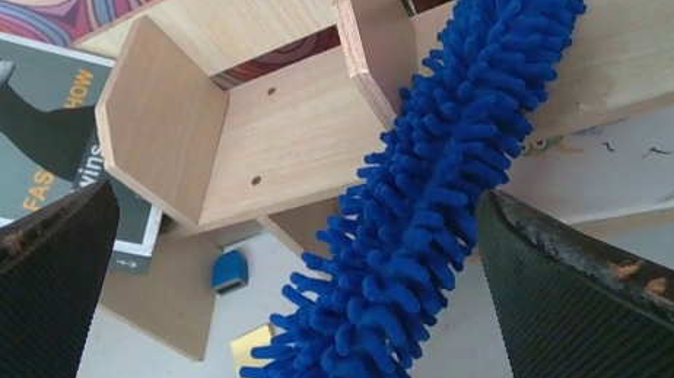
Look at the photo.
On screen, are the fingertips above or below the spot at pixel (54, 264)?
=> In the picture, the fingertips are above the spot at pixel (54, 264).
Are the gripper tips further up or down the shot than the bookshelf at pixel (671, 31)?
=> The gripper tips are further down in the shot.
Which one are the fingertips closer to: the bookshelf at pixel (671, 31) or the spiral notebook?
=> The bookshelf is the closer one.
